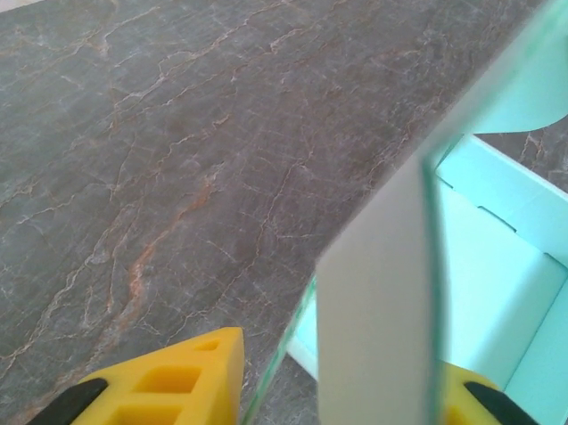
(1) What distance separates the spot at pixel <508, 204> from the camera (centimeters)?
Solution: 20.9
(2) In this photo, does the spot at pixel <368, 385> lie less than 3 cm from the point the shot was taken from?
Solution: Nope
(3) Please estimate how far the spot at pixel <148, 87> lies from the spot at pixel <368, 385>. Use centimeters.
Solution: 26.6
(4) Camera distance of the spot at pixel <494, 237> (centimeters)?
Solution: 21.6
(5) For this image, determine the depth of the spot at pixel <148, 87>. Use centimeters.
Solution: 26.4
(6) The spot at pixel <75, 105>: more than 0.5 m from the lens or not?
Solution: Nope
